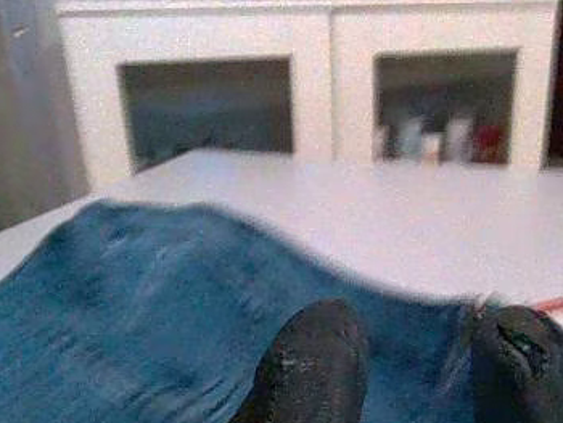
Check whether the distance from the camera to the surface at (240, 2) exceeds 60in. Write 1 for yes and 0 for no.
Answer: 0
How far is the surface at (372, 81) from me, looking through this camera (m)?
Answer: Close to 1.004m.
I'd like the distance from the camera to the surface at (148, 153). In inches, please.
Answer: 39.6in from the camera.
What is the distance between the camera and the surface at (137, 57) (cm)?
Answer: 95.6cm from the camera.
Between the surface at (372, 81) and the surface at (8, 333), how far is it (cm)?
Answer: Around 91.6cm.
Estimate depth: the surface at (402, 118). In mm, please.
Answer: Somewhere near 1120mm.
